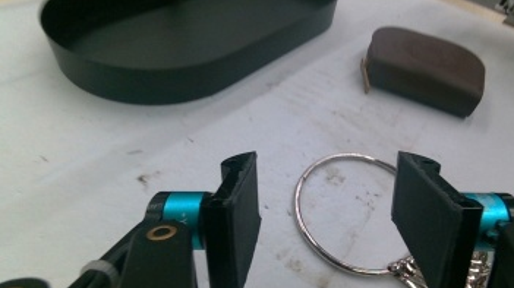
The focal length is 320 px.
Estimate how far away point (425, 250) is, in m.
0.090
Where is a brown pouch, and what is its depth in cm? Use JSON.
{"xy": [418, 66], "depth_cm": 26.6}
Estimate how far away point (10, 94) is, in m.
0.211
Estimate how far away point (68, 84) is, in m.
0.226
